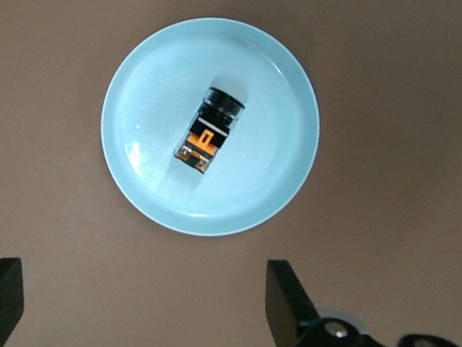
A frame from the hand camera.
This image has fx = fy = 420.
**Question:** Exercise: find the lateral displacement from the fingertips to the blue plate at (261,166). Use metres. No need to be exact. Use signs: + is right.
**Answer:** 0.09

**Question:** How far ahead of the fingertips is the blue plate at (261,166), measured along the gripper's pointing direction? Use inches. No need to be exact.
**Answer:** 8

